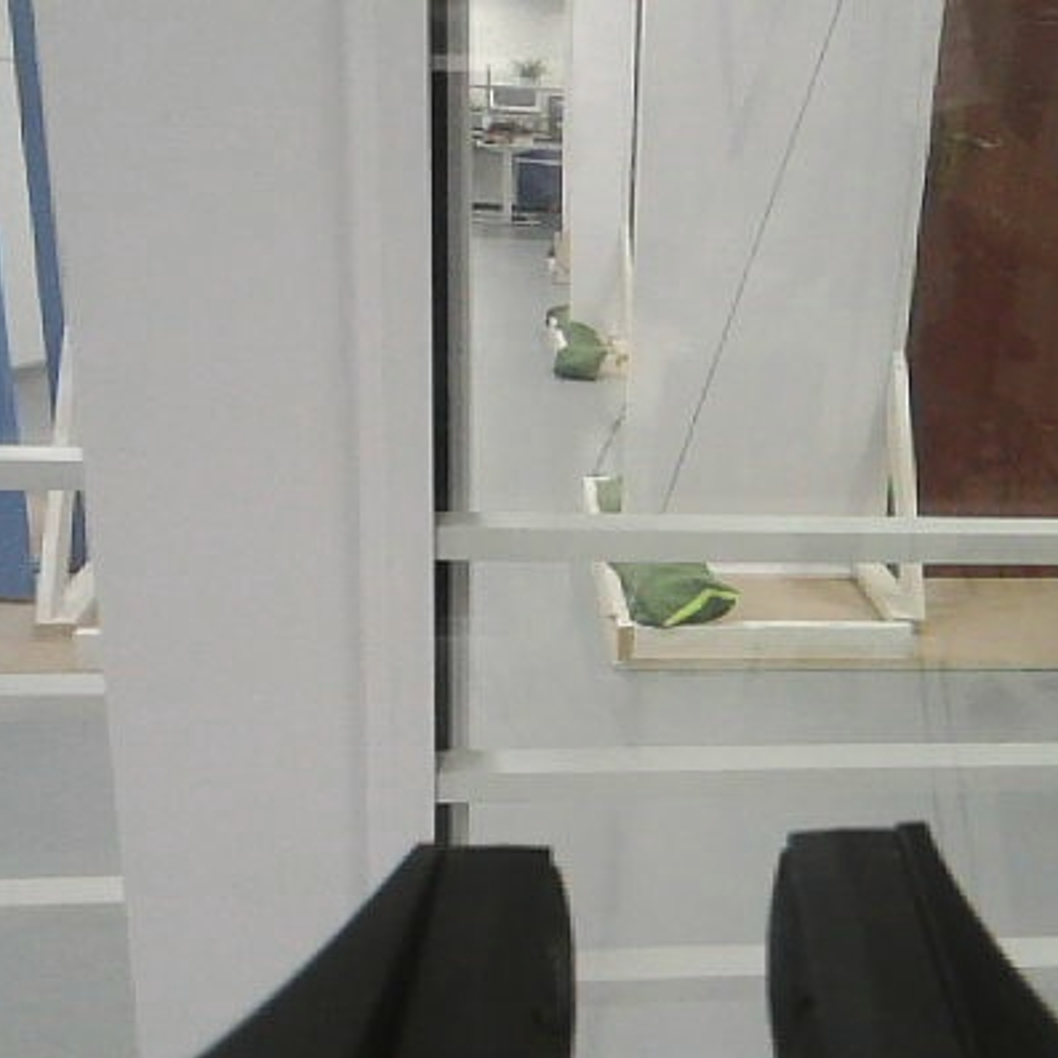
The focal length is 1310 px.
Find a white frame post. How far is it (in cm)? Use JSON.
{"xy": [251, 534], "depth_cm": 32.2}
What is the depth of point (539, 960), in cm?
9.8
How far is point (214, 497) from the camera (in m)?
0.318
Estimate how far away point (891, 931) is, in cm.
9.8
